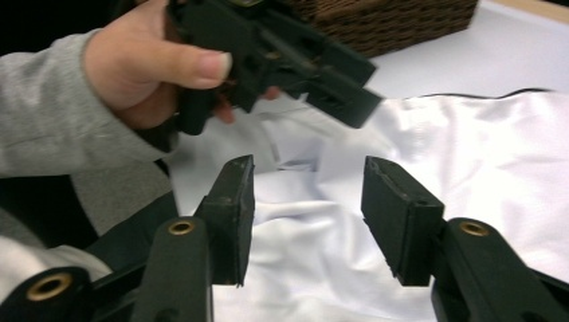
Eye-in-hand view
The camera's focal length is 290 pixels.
Prompt: Which is the more distant of the spot at pixel (506, 77) and the spot at pixel (32, 95)?
Response: the spot at pixel (506, 77)

Prompt: Which is further into the scene, the spot at pixel (265, 46) or the cloth at (469, 154)?
Response: the cloth at (469, 154)

Prompt: How far into the scene is the spot at pixel (210, 55), counting from the camera? Roughly is fine. Don't use digits.
Response: sixteen centimetres

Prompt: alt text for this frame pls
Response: Wrist-camera view of open black gripper jaws over a rumpled white cloth while a person holds a second black gripper nearby.

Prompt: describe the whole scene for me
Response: A crumpled white cloth is spread over a white table, with the camera's own black gripper jaws open above it. At upper left, a hand coming out of a grey sleeve holds another black gripper-like device. A brown woven basket sits at the back of the table.

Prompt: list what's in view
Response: A white cloth, a hand in a grey sleeve holding a black gripper, a brown woven basket, a white tabletop and the camera's own black gripper jaws.

Prompt: Estimate the camera's range to the spot at pixel (16, 185). Roughly is fine. Don't use digits.
Response: thirty-three centimetres

